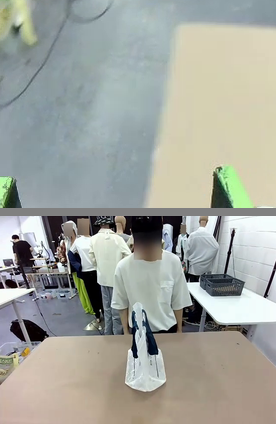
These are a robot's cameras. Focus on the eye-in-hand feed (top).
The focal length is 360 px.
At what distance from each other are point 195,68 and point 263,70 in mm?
105

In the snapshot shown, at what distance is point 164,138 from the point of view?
19.78 inches

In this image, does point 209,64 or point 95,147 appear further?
point 95,147

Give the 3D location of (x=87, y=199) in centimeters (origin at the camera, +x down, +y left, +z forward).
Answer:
(39.1, 20.1, 143.2)

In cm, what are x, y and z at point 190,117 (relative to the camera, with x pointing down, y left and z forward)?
(2.0, -7.4, 50.9)

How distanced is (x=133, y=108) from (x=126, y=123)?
0.07m

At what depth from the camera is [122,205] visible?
1404 mm

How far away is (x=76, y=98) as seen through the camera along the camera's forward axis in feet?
5.37

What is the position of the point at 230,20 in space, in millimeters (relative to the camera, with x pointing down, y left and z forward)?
(-393, -443, 1658)

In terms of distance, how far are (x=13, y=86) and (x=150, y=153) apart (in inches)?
30.45

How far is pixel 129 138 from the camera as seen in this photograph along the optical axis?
1.51m

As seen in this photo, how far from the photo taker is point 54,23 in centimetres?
184.3

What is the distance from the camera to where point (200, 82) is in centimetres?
52.9

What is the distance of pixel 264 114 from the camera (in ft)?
1.62

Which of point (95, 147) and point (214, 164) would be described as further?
point (95, 147)

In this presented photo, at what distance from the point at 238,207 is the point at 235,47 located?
46.2cm

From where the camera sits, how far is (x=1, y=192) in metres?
0.12

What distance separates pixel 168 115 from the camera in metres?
0.52

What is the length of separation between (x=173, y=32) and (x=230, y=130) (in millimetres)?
1256

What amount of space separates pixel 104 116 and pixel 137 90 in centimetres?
18.8

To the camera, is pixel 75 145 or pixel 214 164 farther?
pixel 75 145
